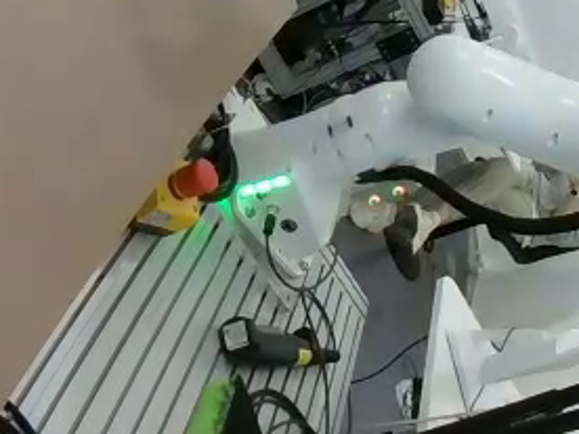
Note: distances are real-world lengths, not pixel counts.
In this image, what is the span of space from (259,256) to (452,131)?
0.313m

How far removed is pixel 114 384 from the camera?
0.731 meters

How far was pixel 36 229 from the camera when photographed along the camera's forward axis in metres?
0.519

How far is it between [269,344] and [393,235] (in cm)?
253.8

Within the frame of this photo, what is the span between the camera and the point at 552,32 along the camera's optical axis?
2424mm

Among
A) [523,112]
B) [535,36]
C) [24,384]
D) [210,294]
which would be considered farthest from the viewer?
[535,36]

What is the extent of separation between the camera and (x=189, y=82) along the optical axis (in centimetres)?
76.8

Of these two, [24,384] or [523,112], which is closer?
[24,384]

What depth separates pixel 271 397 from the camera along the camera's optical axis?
94.0 centimetres

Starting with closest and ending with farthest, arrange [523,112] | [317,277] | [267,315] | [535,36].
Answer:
[523,112] → [267,315] → [317,277] → [535,36]

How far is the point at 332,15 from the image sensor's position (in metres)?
2.824

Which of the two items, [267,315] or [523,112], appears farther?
[267,315]

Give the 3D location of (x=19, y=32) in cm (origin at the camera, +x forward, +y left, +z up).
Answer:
(55.6, 21.4, 13.7)

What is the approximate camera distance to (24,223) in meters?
0.510

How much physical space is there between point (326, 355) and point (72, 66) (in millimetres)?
617

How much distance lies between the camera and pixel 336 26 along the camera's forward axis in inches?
111.96

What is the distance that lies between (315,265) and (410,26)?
1.683m

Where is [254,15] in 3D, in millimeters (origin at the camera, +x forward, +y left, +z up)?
(957, 48, 258)

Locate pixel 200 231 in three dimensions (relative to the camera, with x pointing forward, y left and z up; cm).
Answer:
(94.2, 11.1, -1.9)

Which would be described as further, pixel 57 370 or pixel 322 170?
pixel 322 170

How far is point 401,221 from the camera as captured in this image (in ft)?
11.044

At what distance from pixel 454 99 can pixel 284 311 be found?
0.387 meters

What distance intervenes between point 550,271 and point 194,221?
3.180m
